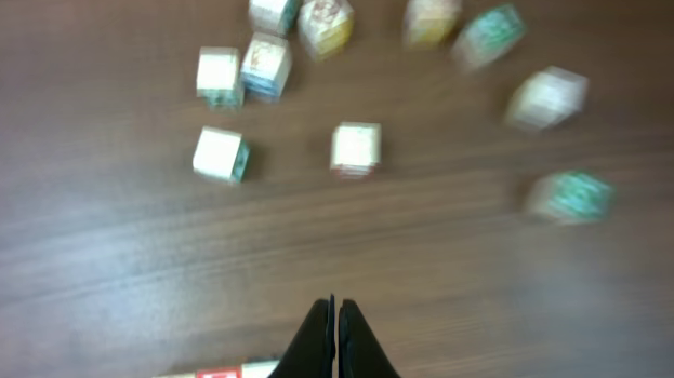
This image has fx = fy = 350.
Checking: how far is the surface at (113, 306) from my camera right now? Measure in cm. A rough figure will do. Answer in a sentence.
The distance between the lens and the surface at (113, 306) is 27cm.
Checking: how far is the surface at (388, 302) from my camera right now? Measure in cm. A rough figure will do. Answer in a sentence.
The distance between the lens and the surface at (388, 302) is 27cm.
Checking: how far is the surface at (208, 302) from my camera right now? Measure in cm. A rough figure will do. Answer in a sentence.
The distance between the lens and the surface at (208, 302) is 27cm.
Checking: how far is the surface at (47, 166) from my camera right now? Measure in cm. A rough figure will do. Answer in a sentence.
The distance between the lens and the surface at (47, 166) is 29cm.
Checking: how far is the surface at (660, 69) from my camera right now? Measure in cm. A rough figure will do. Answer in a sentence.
The distance between the lens and the surface at (660, 69) is 31cm.
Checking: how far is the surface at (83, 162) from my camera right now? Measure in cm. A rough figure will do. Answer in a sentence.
The distance between the lens and the surface at (83, 162) is 29cm.
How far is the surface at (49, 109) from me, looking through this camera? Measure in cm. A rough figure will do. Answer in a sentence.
The z-distance from the camera to the surface at (49, 109) is 30cm.
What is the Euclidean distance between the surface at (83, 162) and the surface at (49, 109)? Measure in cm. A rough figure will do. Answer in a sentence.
The real-world distance between the surface at (83, 162) and the surface at (49, 109) is approximately 6cm.
